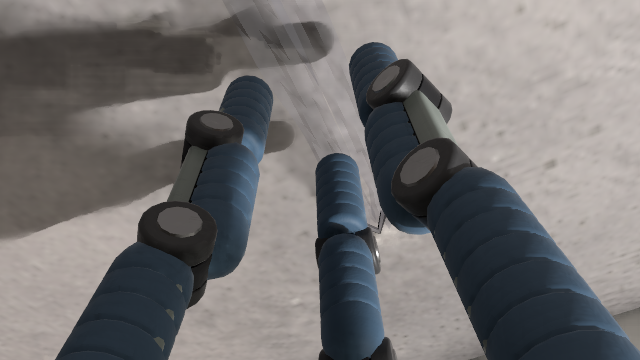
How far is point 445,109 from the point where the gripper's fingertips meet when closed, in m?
0.049

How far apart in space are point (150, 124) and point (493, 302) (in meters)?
0.175

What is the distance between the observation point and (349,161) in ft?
0.599

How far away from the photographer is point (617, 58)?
0.687 ft

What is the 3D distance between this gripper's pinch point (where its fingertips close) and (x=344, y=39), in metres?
0.046

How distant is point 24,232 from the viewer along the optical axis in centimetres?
24.4

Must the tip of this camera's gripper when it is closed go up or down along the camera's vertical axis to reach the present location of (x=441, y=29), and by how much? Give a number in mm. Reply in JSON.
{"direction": "up", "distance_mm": 40}

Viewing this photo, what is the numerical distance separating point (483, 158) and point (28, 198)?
207 mm

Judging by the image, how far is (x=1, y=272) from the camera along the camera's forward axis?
10.29 inches

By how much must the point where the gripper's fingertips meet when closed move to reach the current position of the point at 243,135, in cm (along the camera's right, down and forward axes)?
(-2.1, 0.4, -2.7)

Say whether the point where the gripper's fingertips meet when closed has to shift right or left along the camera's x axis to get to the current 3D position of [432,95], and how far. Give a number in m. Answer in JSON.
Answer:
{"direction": "right", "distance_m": 0.027}

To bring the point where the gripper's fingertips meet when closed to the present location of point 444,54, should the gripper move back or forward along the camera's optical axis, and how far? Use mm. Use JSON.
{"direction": "forward", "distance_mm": 34}

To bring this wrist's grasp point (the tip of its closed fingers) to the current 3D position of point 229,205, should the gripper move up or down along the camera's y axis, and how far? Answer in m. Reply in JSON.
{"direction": "down", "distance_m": 0.021}

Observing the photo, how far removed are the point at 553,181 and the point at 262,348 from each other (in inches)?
8.01

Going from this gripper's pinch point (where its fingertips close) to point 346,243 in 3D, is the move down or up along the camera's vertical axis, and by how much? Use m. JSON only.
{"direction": "down", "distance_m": 0.034}

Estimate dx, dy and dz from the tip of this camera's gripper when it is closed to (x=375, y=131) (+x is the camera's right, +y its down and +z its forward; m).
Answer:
(0.013, 0.005, -0.048)

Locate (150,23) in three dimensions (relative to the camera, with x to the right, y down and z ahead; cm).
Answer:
(-6.0, -5.5, 18.1)

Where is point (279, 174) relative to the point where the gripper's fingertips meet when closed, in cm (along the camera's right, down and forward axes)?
(-1.9, 1.3, 6.8)

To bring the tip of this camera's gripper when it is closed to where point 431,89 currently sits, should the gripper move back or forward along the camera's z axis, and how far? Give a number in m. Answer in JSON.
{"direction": "back", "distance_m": 0.039}

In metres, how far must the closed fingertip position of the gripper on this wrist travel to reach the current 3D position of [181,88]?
0.066
